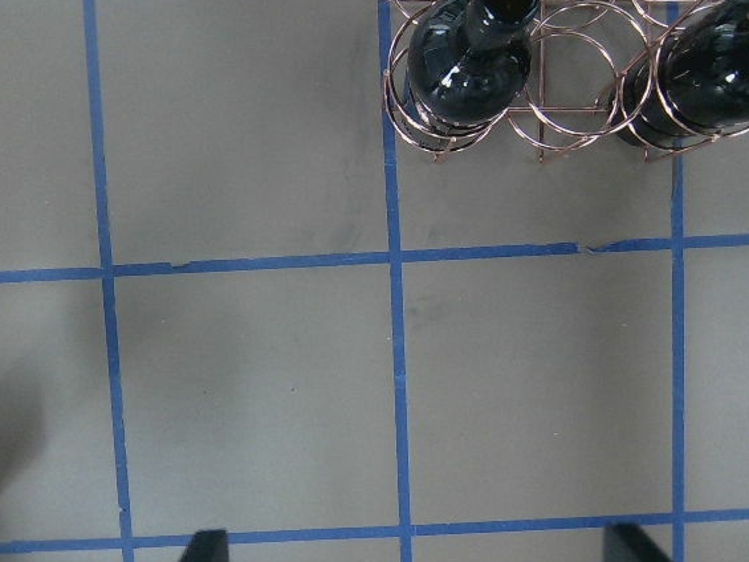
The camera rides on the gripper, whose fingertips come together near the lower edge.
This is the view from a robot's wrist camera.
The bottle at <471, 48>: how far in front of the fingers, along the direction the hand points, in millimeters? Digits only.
163
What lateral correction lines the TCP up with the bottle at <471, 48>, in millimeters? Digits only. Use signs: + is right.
+40
